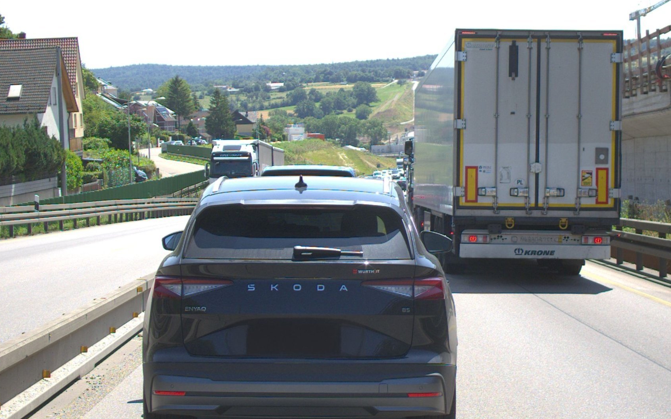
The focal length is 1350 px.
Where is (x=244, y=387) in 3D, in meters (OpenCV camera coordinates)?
(-0.47, 0.92, 7.03)

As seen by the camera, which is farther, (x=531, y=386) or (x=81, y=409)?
(x=531, y=386)

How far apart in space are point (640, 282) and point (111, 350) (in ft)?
40.5

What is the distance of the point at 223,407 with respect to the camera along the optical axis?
273 inches

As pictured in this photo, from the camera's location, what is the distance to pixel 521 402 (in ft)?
32.5

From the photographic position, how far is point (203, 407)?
6943 millimetres

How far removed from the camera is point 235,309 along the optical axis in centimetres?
702

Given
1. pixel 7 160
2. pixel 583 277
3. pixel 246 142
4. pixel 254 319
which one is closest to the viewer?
pixel 254 319

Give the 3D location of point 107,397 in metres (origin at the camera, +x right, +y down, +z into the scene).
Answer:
(-1.70, 1.39, 10.09)

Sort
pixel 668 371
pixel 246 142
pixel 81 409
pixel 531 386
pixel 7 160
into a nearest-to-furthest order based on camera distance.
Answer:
pixel 81 409 → pixel 531 386 → pixel 668 371 → pixel 7 160 → pixel 246 142

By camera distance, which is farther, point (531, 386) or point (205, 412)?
point (531, 386)

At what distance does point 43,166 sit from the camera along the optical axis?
76205 millimetres

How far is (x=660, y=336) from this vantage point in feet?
47.1

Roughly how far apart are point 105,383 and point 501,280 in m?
12.3

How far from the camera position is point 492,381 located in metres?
11.0

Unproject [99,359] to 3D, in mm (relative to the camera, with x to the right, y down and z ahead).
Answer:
(-1975, 1248, 11291)

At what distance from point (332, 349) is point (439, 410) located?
63cm

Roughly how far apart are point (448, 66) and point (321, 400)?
1907 centimetres

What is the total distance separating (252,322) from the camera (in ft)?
22.6

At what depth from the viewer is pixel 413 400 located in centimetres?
700

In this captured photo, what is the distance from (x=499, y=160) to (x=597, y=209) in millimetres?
1643

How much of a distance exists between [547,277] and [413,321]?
16.7 meters

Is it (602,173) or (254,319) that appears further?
(602,173)
